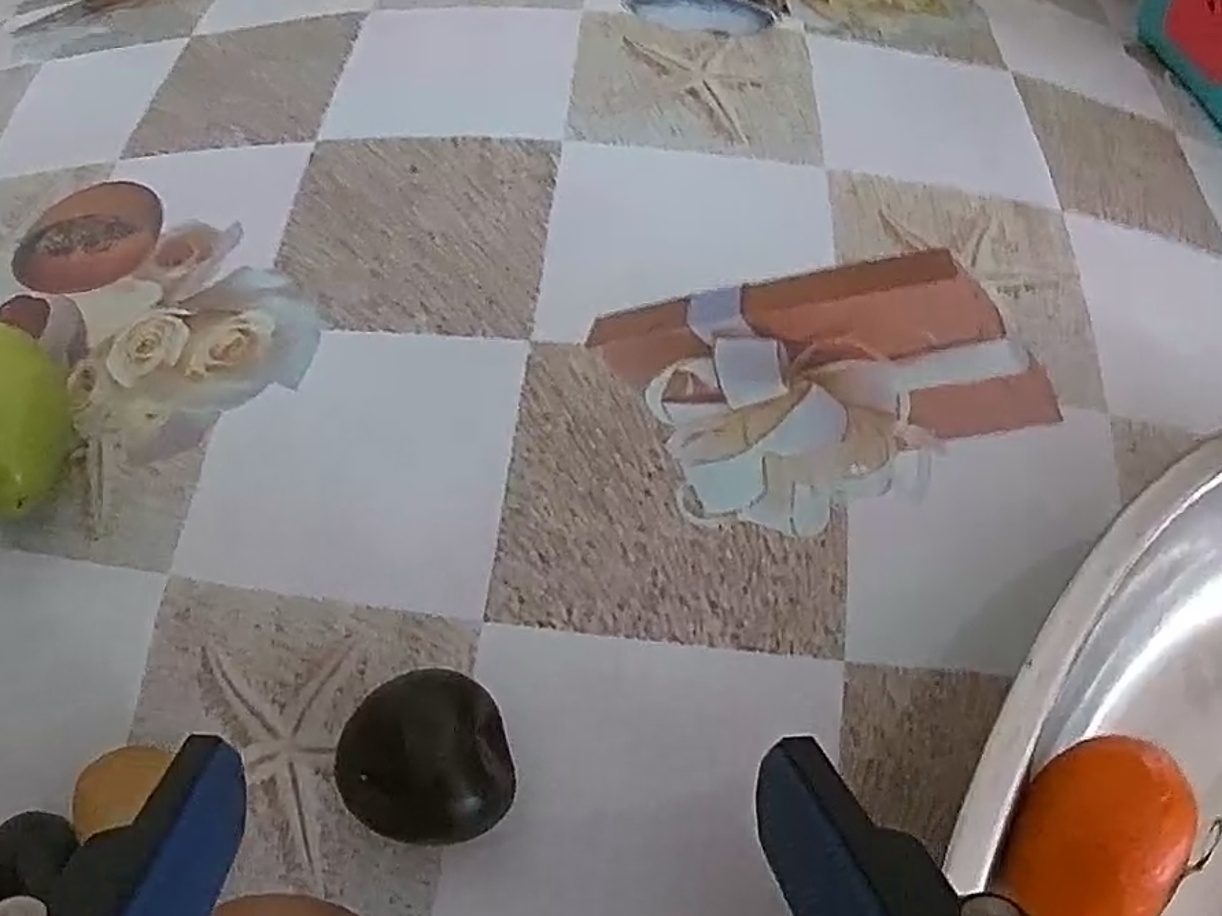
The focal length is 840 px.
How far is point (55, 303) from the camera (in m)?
0.20
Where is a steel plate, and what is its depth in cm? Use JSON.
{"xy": [1184, 573], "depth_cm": 12.1}
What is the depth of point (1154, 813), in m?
0.09
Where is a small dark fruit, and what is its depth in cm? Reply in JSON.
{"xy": [24, 852], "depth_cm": 12.6}
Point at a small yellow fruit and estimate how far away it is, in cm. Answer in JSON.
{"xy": [120, 783], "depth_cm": 12.7}
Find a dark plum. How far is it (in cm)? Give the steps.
Location: (428, 754)
Endpoints: (398, 675), (443, 845)
Apparent span = √((443 − 398)² + (845 − 675)²) = 176 px
Real span ≈ 2.8 cm
Depth = focal length × real span ÷ apparent span = 840 × 2.8 ÷ 176 = 13.4 cm
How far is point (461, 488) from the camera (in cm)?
16.3
